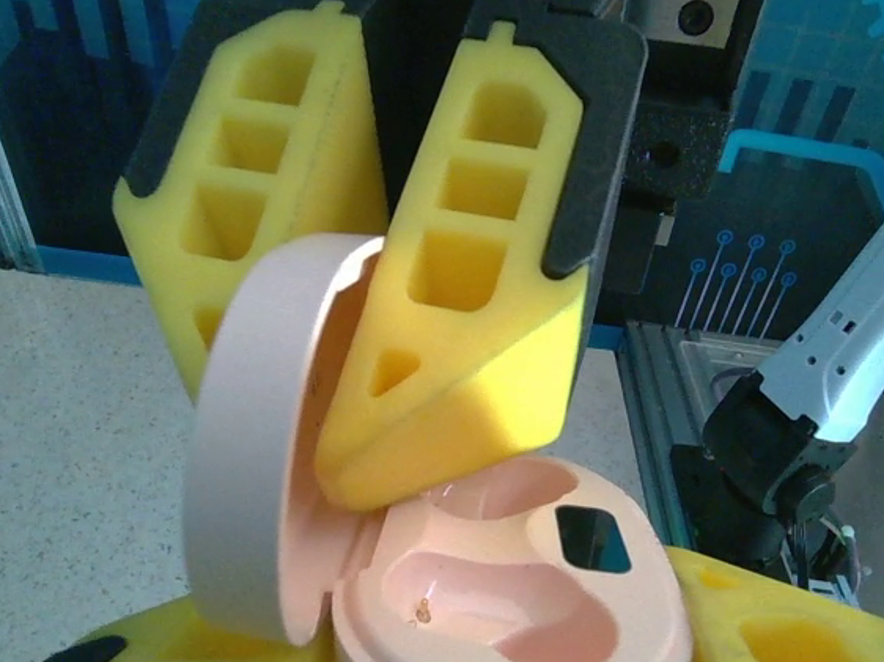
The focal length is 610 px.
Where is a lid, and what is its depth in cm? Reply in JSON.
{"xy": [266, 541], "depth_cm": 5.0}
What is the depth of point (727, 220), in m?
0.67
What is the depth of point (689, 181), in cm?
11.9
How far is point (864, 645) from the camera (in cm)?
6.0
